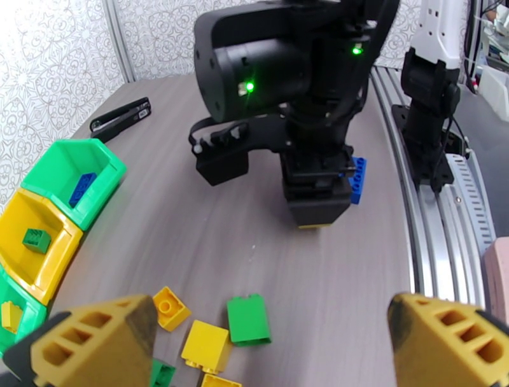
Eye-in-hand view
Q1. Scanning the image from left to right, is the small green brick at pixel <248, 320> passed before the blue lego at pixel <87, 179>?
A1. No

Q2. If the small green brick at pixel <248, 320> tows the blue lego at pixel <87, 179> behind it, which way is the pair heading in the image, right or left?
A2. Right

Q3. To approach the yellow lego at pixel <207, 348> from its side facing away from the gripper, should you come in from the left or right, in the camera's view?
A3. Left

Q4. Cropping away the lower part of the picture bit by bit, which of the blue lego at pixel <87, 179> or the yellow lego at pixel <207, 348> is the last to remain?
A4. The blue lego

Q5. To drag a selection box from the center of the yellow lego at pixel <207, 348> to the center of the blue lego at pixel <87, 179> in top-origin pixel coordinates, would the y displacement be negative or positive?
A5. Negative

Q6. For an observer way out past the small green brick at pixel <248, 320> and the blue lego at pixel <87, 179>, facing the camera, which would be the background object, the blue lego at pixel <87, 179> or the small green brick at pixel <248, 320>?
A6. The small green brick

